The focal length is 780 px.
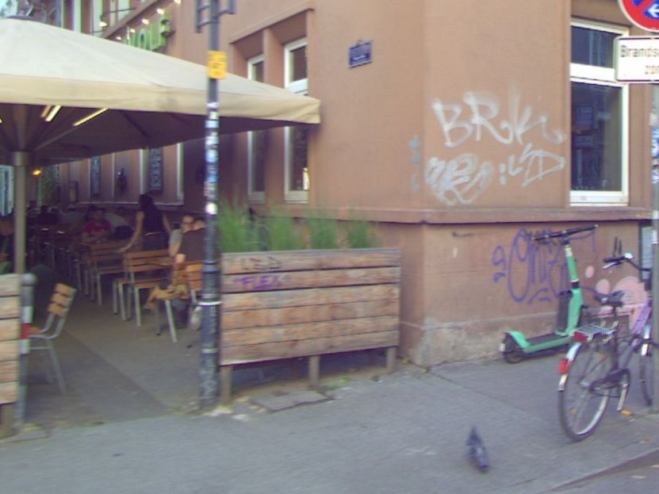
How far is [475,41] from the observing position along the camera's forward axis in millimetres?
7083

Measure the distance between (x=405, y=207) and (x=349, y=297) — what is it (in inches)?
38.9

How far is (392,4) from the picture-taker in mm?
7123

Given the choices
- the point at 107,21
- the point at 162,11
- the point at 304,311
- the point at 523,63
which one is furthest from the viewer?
the point at 107,21

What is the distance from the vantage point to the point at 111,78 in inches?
285

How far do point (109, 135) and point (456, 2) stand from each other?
27.4 ft

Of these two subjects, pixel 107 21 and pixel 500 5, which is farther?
pixel 107 21

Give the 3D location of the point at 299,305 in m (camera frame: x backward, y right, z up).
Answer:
(-6.35, -0.23, -0.45)

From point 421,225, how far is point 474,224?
629 mm

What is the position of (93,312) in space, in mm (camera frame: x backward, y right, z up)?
(-10527, -3053, -793)

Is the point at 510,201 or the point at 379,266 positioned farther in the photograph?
the point at 510,201

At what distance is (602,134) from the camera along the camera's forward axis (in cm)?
876

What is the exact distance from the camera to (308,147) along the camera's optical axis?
341 inches

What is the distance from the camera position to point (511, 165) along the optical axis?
24.1ft

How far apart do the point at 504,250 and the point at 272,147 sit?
11.5 feet

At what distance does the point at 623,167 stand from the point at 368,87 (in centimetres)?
302

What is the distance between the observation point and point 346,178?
8.00 meters

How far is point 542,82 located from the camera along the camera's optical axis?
7464mm

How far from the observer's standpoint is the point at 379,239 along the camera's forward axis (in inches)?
293

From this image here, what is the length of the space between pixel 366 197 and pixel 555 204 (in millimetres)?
1887

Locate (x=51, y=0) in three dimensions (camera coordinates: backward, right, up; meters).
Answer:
(-24.00, -8.42, 7.24)

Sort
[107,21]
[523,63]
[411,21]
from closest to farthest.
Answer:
1. [411,21]
2. [523,63]
3. [107,21]

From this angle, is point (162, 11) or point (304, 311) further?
point (162, 11)
